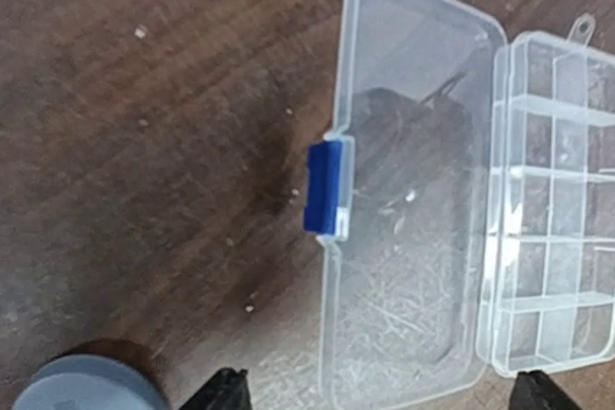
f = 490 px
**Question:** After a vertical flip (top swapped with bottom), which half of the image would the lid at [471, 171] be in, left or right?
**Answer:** right

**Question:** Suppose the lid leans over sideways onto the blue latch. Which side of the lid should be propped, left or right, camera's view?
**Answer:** left

